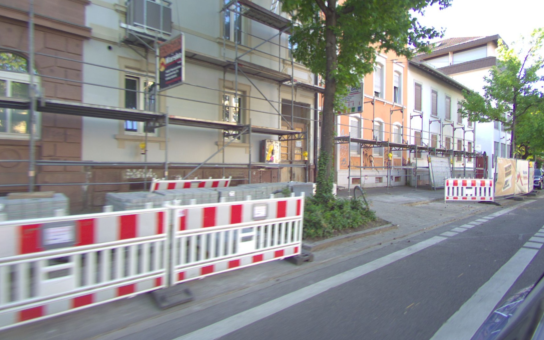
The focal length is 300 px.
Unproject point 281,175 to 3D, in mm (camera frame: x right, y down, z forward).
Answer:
(398, 211, 12709)

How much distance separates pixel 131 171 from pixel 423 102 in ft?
65.3

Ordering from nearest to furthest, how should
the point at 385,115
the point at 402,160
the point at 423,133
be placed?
1. the point at 385,115
2. the point at 402,160
3. the point at 423,133

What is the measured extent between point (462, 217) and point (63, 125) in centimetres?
1141

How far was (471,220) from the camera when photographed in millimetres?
8755

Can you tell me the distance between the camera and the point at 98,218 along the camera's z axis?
667 cm

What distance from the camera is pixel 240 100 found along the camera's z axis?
441 inches

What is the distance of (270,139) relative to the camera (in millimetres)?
11253

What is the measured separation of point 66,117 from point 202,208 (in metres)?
4.30

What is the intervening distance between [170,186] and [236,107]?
3.65 m

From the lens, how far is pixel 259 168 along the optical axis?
37.6 feet

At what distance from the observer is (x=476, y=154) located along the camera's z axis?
28.9m

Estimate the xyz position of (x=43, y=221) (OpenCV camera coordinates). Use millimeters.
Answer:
(-3733, 814, 4783)

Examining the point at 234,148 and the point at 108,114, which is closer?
the point at 108,114

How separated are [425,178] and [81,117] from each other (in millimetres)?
21121

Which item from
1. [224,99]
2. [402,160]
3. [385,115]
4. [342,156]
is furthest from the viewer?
[402,160]

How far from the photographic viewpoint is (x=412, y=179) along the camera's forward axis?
62.8 feet

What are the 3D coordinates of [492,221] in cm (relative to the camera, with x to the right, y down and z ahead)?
(615, 137, 850)

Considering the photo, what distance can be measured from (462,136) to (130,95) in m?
27.3

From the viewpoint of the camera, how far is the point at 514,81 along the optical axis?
18842 mm

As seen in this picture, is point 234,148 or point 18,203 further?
point 234,148

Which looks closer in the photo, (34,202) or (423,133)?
(34,202)

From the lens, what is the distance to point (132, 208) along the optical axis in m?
5.11
